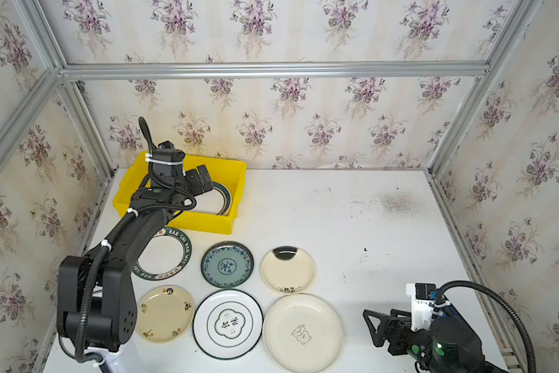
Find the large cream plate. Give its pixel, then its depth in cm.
(303, 334), 85.9 cm
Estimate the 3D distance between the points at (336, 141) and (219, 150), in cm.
41.6
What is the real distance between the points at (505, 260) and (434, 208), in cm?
26.1
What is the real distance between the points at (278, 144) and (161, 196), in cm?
64.5
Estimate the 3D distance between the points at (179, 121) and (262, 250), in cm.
52.0
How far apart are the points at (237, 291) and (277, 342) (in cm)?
16.7
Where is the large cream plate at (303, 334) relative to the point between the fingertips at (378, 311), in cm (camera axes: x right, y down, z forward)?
-15.2, 8.8, 10.2
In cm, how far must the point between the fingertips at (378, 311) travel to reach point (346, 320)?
14.6
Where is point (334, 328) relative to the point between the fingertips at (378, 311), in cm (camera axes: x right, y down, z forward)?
-7.4, 7.5, 10.5
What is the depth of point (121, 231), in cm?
56.0
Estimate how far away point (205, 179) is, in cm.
85.5
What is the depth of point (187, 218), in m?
1.008
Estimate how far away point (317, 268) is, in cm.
98.2
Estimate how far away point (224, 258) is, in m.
1.004
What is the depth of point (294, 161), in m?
1.270
